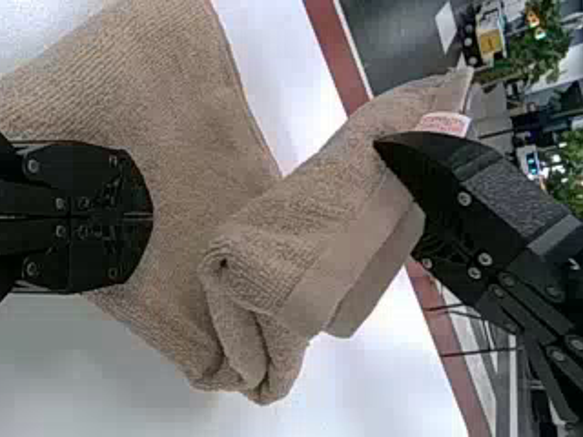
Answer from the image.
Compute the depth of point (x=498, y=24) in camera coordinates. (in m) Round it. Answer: 7.53
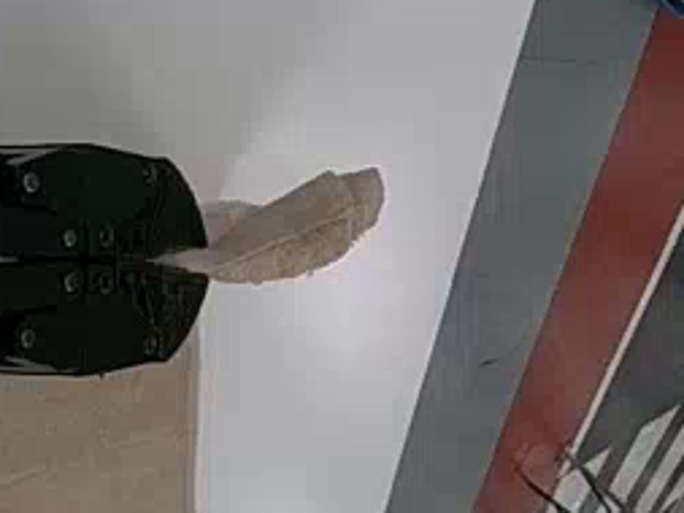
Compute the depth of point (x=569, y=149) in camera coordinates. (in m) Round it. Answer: 1.97
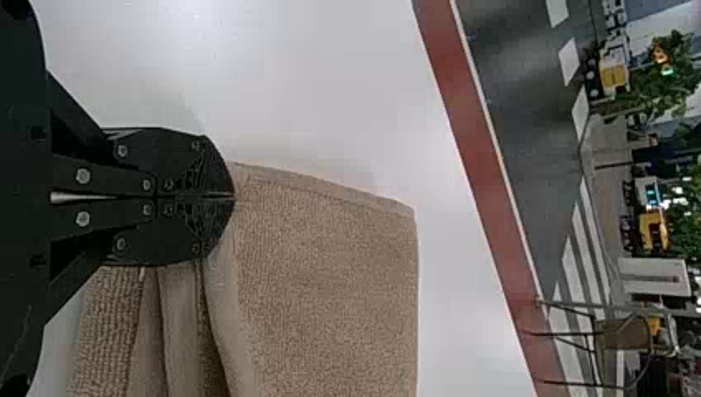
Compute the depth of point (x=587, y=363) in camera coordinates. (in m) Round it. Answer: 3.92
